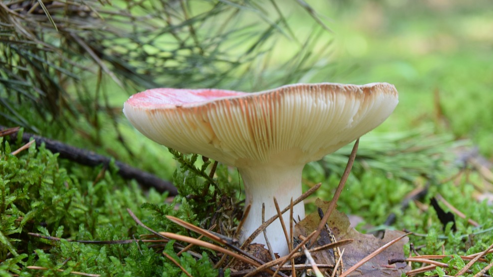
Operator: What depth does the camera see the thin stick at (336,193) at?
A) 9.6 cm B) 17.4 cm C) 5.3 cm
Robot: B
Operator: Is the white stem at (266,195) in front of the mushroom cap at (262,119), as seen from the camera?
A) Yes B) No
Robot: B
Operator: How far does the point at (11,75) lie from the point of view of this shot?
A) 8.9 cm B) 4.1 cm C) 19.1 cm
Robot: C
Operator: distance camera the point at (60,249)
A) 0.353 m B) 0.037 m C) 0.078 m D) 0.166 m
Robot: D
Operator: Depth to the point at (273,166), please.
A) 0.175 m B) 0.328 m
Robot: A
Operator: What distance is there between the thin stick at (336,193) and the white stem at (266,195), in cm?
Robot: 2.3 cm.
